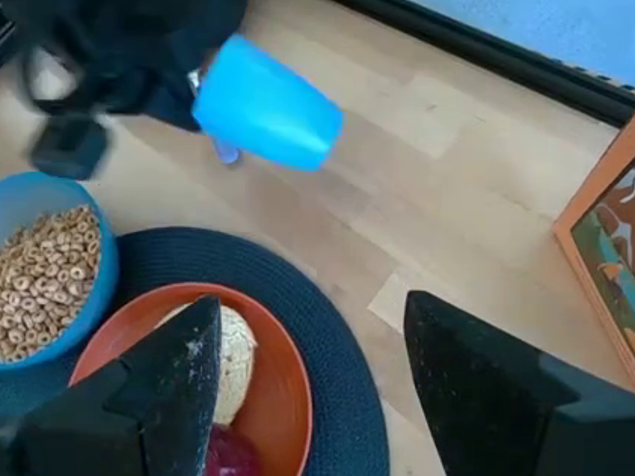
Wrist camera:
Input: How far do I shift left or right to line up with the blue cup seen at [266, 103], in mm? Number only. Count right as positive.
Output: -12
Input: Compute the distance along the gripper's forward axis from the finger tips to the blue cup seen at [266, 103]. In mm, please. Number only.
Output: 273
Input: Should the gripper go up or down in the onboard camera view so it's aimed squarely at the blue cup seen at [266, 103]?
Output: up
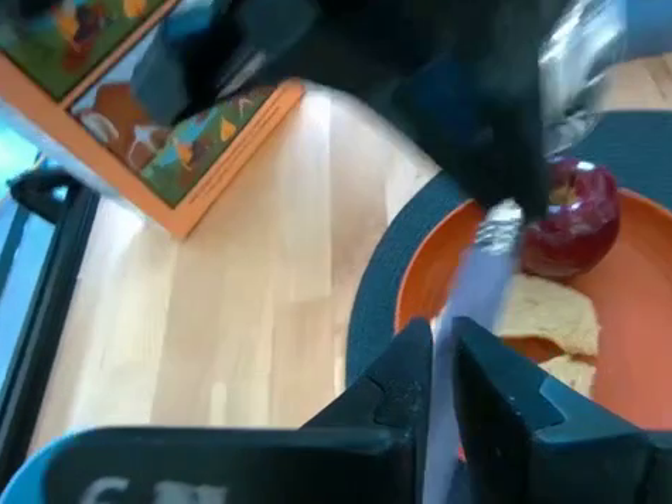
Input: How far do I shift left or right to line up with the metal spoon seen at [473, 295], in mm? Number only. Use signs: + is right.
Output: 10
Input: Compute the distance along the gripper's forward axis from the finger tips to the metal spoon seen at [473, 295]. In mm, please. Number only.
Output: 11
